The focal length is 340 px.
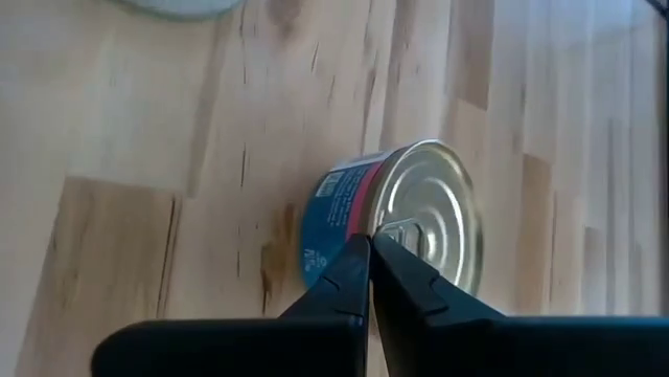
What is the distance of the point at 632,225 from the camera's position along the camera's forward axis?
341mm

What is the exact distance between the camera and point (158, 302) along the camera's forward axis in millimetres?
132

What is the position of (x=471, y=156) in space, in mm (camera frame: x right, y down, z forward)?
(88, -22, 227)

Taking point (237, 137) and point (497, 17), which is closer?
point (237, 137)

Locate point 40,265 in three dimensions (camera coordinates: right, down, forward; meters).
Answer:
(-0.103, 0.026, 0.115)

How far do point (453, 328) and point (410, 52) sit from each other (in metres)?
0.190

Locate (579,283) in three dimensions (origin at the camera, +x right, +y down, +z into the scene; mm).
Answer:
(203, 80, 285)

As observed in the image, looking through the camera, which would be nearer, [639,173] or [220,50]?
[220,50]

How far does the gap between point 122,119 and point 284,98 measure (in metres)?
0.068

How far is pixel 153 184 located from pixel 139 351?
0.113 m

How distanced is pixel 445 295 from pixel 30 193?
137 millimetres

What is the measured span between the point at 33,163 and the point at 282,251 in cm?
9.7

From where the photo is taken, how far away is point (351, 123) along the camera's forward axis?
0.181 metres

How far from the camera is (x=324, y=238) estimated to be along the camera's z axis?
140 millimetres

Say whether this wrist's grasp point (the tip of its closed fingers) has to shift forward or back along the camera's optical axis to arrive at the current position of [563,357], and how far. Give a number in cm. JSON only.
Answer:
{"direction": "back", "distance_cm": 7.3}

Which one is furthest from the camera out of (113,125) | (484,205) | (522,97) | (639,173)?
(639,173)

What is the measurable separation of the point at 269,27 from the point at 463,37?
139 millimetres

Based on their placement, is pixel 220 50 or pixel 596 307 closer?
pixel 220 50

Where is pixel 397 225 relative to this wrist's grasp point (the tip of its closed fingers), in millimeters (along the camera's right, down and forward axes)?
(12, -4, 28)

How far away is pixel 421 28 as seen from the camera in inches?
8.32

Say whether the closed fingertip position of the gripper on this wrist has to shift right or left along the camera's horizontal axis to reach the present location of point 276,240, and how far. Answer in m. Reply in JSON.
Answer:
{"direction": "left", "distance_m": 0.040}

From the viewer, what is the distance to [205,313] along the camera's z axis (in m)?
0.140

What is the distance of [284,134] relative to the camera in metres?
0.162

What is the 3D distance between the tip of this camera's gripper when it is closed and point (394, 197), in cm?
3.1

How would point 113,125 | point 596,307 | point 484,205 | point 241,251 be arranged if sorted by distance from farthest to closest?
point 596,307 > point 484,205 > point 241,251 > point 113,125

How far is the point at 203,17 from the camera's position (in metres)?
0.146

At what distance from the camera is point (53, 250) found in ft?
0.383
